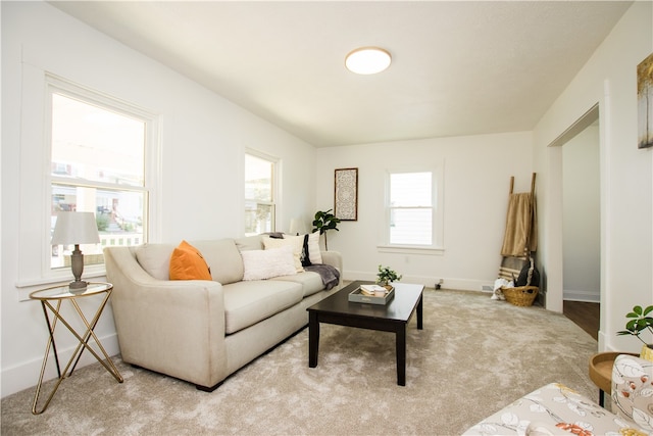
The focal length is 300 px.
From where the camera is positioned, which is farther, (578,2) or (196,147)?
(196,147)

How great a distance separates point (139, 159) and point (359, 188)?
148 inches

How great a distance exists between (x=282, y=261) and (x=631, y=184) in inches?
115

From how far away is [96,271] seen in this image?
238cm

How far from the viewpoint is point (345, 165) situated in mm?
5801

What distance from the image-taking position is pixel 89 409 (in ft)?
5.72

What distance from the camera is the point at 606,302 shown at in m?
2.40

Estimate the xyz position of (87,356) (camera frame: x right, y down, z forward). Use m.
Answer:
(-1.79, 1.04, 2.27)

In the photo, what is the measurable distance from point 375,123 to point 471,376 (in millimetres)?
3406

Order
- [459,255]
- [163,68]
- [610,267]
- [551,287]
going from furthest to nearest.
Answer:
[459,255]
[551,287]
[163,68]
[610,267]

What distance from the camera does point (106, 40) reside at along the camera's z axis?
2.40m

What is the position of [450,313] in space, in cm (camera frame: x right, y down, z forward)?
(148, 114, 362)

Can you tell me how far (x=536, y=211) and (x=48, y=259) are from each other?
549 centimetres

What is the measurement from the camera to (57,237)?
1852 millimetres

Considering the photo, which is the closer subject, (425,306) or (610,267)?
(610,267)

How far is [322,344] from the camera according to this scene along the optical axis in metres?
2.69

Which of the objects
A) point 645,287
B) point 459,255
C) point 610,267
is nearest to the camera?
point 645,287

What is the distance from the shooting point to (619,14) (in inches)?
81.9

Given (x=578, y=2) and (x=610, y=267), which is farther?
(x=610, y=267)

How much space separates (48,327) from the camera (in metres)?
1.92

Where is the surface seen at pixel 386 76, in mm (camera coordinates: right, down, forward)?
(587, -1395, 2982)

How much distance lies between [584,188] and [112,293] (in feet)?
19.5

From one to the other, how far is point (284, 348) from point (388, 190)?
12.1ft
